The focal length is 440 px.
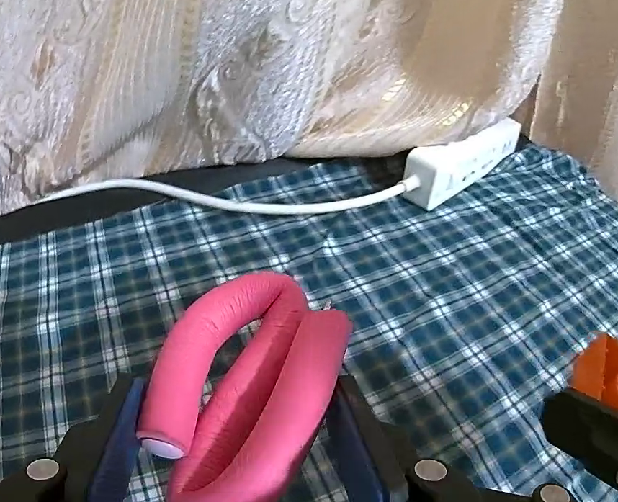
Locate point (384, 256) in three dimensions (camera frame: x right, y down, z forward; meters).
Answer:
(0.053, 0.003, 0.306)

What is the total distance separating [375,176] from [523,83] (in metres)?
0.155

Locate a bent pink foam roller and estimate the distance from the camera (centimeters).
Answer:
(248,406), 11.1 centimeters

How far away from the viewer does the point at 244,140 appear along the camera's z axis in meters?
0.329

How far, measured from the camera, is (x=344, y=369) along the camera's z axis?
0.755 ft

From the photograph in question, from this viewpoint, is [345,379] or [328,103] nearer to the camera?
[345,379]

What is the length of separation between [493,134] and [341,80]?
6.00 inches

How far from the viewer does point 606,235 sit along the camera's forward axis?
0.355 meters

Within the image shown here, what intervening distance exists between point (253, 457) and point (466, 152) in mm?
323

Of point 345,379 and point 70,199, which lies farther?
point 70,199

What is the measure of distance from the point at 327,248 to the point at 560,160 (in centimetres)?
32.0

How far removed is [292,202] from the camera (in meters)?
0.346

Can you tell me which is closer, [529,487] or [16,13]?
[529,487]

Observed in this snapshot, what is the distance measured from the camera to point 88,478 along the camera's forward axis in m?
0.067

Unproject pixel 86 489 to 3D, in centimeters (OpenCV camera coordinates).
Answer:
(-3.8, 4.3, 6.4)

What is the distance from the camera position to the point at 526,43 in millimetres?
290

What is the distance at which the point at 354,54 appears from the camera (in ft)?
1.222

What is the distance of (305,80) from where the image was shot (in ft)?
0.964
